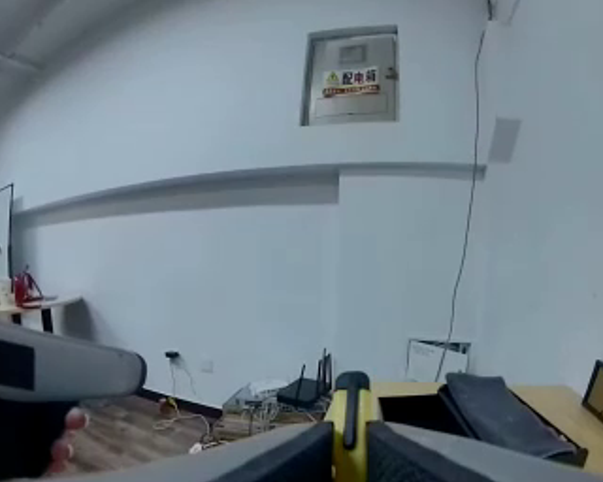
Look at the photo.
The point at (462, 31) — depth (inches)? No need to be exact.
Answer: The point at (462, 31) is at a depth of 44 inches.
How much distance separates the camera from the point at (389, 379) (inches)? No need to be exact.
Answer: Relative to the camera, the point at (389, 379) sits at a depth of 47 inches.
Out of the box @ (426, 415) and the point at (236, 260), which one is the farther away?
Answer: Comparing the box @ (426, 415) with the point at (236, 260), the object at greater depth is the point at (236, 260).
So how much further back is the point at (155, 362) than the point at (539, 74), then (inches)? No need to be exact.
Answer: The difference in camera distance, the point at (155, 362) minus the point at (539, 74), is 42 inches.
